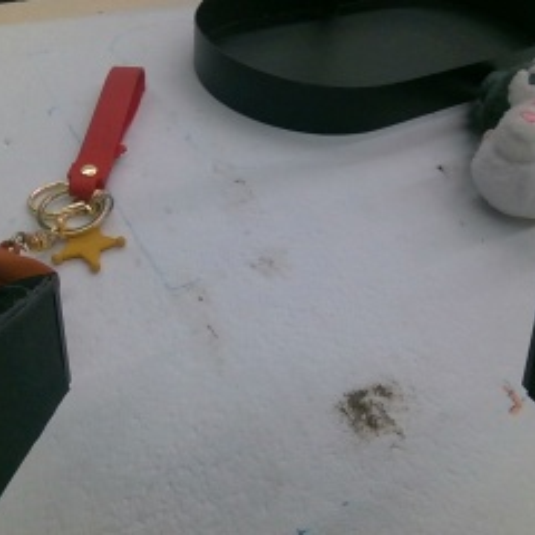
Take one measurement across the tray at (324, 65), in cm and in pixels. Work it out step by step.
Real size ≈ 19.7 cm
Edge pixels: (195, 66), (504, 66)
Apparent size = 504 − 195 = 309 px
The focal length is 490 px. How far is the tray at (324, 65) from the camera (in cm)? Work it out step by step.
Depth = focal length × real size ÷ apparent size = 490 × 19.7 ÷ 309 = 31.2 cm
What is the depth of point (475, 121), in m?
0.302
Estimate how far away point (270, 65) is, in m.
0.318
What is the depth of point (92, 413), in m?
0.157
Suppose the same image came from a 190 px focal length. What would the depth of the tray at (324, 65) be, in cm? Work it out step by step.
Depth = focal length × real size ÷ apparent size = 190 × 19.7 ÷ 309 = 12.1 cm
